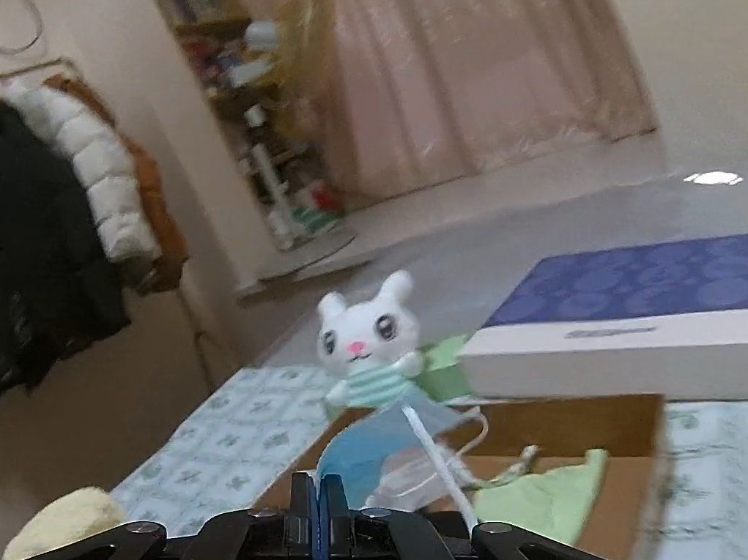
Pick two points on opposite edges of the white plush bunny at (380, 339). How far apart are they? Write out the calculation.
Actual span ≈ 12.2 cm
Edge pixels: (317, 350), (418, 334)
Apparent span = sqrt((418 - 317)^2 + (350 - 334)^2) = 102 px
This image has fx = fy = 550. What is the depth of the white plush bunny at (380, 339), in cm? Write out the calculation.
Distance from the camera = focal length * actual span / apparent span = 550 * 12.2 / 102 = 65.8 cm
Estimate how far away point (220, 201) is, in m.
1.93
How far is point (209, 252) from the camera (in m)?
1.93
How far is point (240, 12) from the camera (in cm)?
213.4
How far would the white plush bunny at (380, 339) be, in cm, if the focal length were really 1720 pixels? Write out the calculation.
Distance from the camera = focal length * actual span / apparent span = 1720 * 12.2 / 102 = 205.7 cm
